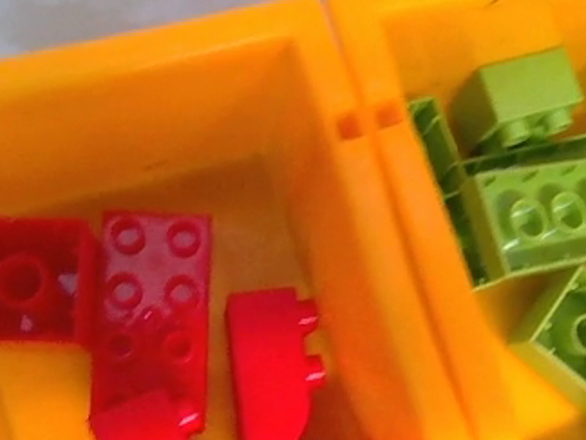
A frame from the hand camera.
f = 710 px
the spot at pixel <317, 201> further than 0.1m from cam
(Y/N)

Y.

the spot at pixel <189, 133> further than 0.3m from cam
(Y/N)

N.

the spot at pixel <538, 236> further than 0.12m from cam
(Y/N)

Y.

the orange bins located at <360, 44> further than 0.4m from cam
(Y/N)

N.

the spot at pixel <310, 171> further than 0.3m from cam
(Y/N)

N.

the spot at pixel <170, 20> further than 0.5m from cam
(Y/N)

N.

